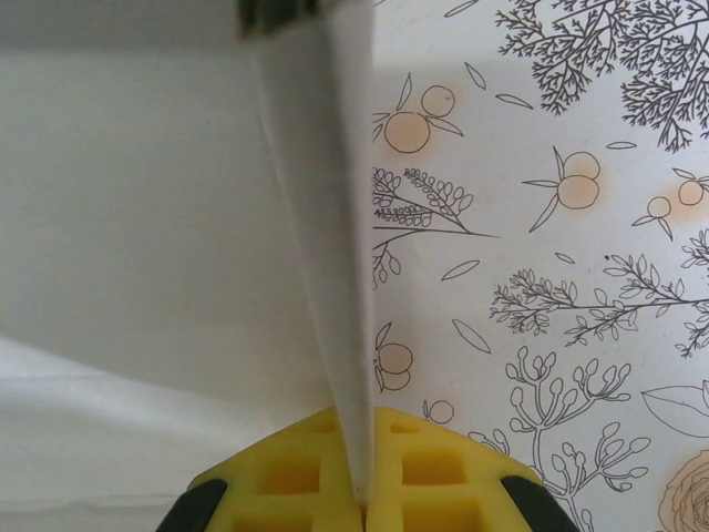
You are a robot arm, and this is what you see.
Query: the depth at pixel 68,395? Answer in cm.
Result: Approximately 11.8 centimetres.
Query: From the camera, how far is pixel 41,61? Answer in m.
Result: Approximately 0.106 metres.
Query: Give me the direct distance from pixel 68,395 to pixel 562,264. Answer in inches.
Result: Approximately 5.5 inches.
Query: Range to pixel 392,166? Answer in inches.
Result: Approximately 4.4 inches.
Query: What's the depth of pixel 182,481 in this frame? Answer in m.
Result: Approximately 0.121 metres.
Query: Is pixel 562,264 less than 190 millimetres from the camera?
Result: Yes.
